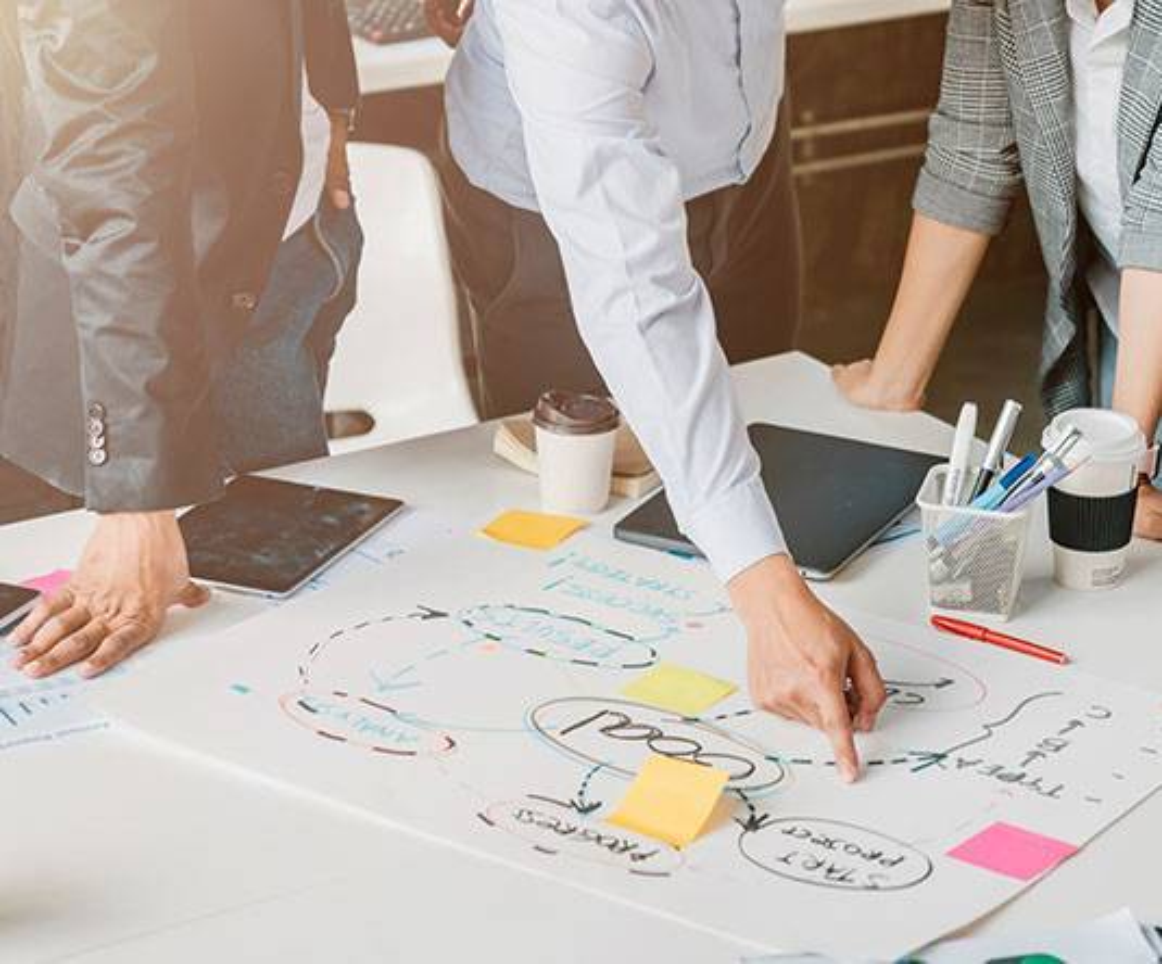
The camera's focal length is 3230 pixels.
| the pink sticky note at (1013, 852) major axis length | 0.3 ft |
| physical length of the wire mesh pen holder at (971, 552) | 0.4 ft |
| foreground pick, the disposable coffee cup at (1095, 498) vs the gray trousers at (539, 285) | the disposable coffee cup |
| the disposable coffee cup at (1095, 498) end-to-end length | 0.4 ft |
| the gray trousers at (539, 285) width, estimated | 1.0 ft |
